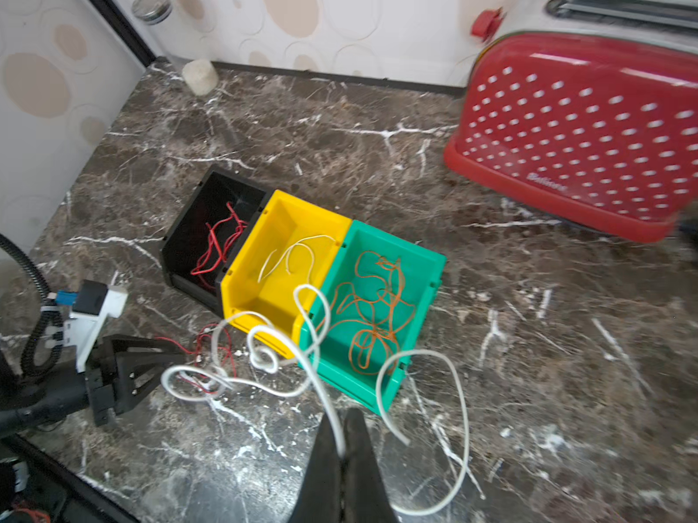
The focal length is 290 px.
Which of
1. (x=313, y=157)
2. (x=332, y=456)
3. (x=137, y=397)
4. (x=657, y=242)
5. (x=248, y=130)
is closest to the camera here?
(x=332, y=456)

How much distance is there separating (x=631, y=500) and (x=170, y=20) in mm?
872

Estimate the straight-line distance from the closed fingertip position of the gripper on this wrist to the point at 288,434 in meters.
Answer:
0.328

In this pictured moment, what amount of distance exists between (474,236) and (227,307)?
0.351m

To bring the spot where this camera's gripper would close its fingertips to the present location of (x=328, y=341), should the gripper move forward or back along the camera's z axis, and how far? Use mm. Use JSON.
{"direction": "forward", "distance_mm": 302}

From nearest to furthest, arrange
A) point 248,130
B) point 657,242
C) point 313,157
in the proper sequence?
point 657,242 < point 313,157 < point 248,130

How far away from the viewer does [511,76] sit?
11.69 inches

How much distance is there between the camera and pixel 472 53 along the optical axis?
1.580 feet

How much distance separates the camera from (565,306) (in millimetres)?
370

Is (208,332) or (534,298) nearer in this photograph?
(534,298)

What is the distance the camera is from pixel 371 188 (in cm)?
46.9

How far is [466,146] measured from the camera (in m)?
0.401

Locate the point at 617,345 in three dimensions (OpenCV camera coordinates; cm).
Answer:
(31.1, 9.1, 34.8)

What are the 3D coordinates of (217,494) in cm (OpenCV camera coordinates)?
(-16.5, 27.2, 36.5)

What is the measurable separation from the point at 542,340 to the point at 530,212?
163mm

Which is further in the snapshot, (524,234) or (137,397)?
(524,234)

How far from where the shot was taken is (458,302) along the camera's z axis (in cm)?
39.2

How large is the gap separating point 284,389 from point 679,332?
0.472m

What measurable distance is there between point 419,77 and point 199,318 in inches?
21.58

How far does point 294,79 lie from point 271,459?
0.608 metres

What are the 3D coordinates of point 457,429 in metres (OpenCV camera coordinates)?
(0.126, 0.183, 0.347)

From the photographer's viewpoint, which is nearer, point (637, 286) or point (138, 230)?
point (637, 286)

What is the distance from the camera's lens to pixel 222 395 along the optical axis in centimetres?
40.3

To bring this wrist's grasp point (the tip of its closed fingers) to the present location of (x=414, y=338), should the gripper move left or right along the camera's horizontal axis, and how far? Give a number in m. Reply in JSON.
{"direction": "right", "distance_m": 0.070}

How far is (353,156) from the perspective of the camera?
49.5cm

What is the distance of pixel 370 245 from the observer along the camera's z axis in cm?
38.3

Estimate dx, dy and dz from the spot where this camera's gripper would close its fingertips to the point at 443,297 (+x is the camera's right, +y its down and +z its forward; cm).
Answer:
(12.7, -0.5, 30.2)
